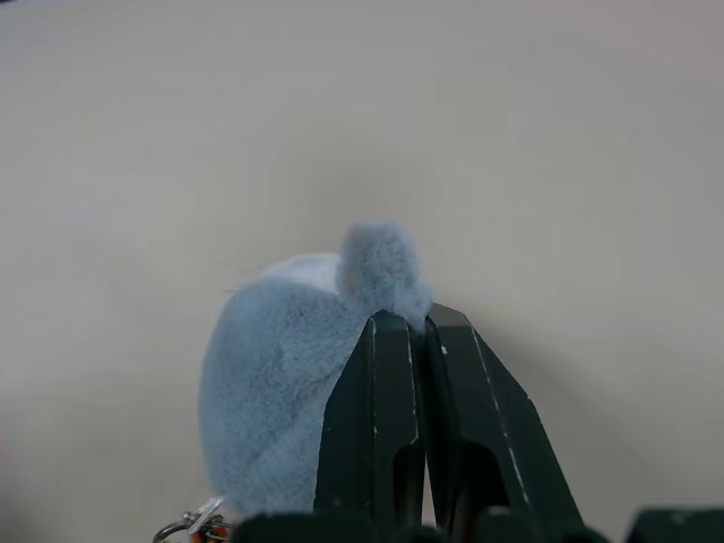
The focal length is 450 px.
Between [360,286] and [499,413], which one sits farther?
[360,286]

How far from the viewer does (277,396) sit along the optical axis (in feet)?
0.336

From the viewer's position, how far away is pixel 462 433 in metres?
0.061

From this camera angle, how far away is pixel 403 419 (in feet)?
0.206

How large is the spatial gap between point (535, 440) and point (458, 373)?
14 mm

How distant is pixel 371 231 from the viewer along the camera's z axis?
0.317 ft

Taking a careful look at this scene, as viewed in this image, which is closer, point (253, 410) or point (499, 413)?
point (499, 413)

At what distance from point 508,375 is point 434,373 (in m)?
0.011

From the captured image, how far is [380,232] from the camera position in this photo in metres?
0.096

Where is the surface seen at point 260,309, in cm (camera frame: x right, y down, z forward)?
(-2.3, 0.9, 10.9)

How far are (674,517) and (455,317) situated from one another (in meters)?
0.043

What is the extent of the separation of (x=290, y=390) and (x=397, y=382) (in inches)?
1.62

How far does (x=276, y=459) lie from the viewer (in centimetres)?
9.9

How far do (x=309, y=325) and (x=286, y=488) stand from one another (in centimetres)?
3.5

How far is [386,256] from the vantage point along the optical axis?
0.094 meters

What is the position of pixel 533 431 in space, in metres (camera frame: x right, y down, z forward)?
(0.025, 0.023, 0.063)

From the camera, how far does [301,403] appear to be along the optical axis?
101 mm

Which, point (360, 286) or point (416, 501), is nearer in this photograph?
point (416, 501)

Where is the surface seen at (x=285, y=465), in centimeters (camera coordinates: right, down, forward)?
(-1.5, 4.3, 9.8)

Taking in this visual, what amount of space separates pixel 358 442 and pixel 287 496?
45mm

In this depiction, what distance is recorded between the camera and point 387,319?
8.4 cm
